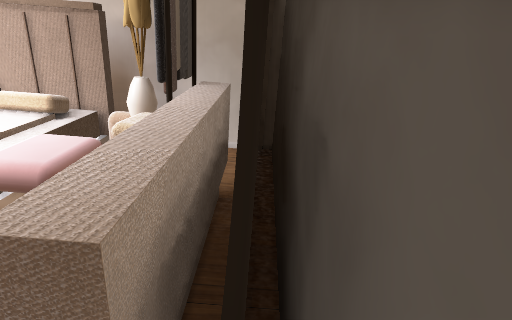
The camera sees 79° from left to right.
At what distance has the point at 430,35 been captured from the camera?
0.322 metres

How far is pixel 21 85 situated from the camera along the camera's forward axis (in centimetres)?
306.6

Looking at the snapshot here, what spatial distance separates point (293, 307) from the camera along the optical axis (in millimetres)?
1109

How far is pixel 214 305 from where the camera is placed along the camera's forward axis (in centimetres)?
156.6

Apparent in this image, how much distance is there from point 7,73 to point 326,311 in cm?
368.5

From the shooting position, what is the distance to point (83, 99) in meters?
3.097

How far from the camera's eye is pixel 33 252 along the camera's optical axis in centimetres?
51.0

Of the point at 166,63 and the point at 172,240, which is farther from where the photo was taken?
the point at 166,63

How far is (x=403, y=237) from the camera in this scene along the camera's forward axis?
346 mm

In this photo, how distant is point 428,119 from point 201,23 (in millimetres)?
3390

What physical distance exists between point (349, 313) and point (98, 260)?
16.53 inches

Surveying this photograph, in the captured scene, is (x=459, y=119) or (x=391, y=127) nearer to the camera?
(x=459, y=119)

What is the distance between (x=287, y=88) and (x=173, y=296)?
5.044 ft

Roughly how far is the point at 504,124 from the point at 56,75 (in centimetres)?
359.8

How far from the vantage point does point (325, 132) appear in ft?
2.616

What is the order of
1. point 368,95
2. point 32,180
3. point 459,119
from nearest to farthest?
point 459,119 < point 368,95 < point 32,180

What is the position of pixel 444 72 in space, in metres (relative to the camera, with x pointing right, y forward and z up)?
(0.177, 0.292, 0.082)

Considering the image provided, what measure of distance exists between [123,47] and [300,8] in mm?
2467

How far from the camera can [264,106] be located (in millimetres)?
3602

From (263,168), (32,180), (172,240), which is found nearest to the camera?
(172,240)

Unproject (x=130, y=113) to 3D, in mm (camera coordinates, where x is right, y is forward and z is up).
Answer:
(-919, 2279, 341)

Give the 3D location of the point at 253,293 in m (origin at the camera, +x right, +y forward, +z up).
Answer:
(-0.013, 1.657, -0.711)

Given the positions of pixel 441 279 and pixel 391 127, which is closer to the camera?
pixel 441 279
